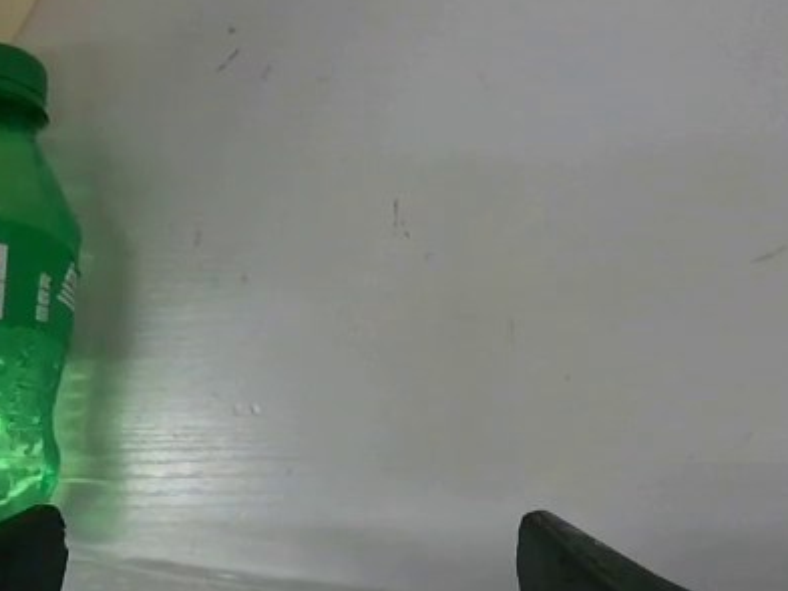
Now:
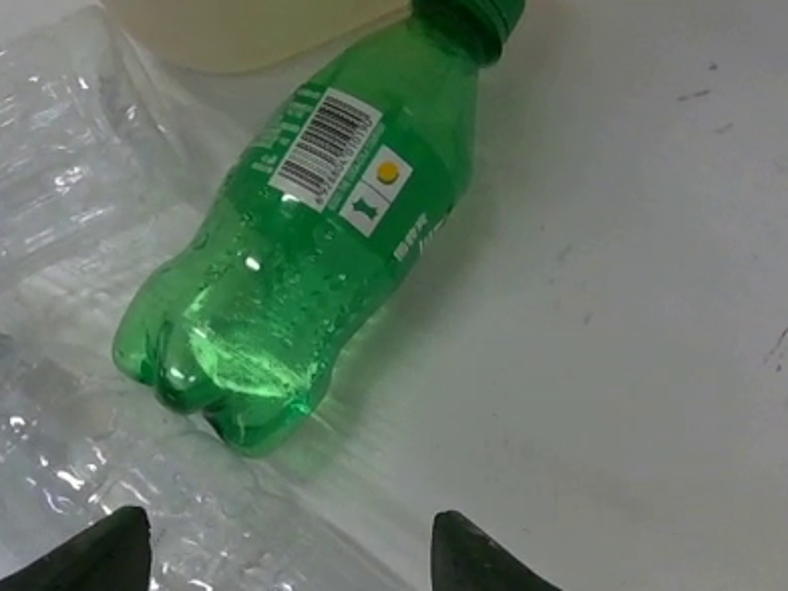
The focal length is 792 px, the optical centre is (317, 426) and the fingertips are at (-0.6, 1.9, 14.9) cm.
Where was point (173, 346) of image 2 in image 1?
out of view
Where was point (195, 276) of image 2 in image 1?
out of view
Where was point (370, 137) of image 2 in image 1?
out of view
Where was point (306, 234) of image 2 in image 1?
out of view
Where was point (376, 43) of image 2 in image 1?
out of view
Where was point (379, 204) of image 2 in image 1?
out of view
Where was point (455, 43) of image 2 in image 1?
[4, 124]
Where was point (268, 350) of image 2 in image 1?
out of view
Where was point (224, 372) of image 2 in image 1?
out of view
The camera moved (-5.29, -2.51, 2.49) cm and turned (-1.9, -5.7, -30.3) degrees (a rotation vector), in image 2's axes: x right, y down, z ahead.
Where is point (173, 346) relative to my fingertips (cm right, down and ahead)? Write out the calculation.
Match in image 1: out of view, so can't triangulate
Depth ≈ 21.8 cm
Right of the camera = (x - centre x) · depth / focal length = (173 - 317) · 21.8 / 792 = -4.0 cm
Down from the camera = (y - centre y) · depth / focal length = (346 - 426) · 21.8 / 792 = -2.2 cm
From the fingertips = (right, down, depth) - fingertips = (-4.0, -2.2, 21.8) - (-0.6, 1.9, 14.9) = (-3.4, -4.1, 6.9) cm
Would closing now pinch that exact spot? no
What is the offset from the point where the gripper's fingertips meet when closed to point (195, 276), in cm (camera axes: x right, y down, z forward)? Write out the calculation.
Match in image 1: out of view, so can't triangulate
Depth ≈ 21.8 cm
Right of the camera = (x - centre x) · depth / focal length = (195 - 317) · 21.8 / 792 = -3.4 cm
Down from the camera = (y - centre y) · depth / focal length = (276 - 426) · 21.8 / 792 = -4.1 cm
From the fingertips = (right, down, depth) - fingertips = (-3.4, -4.1, 21.8) - (-0.6, 1.9, 14.9) = (-2.8, -6.0, 6.9) cm
Would closing now pinch that exact spot? no
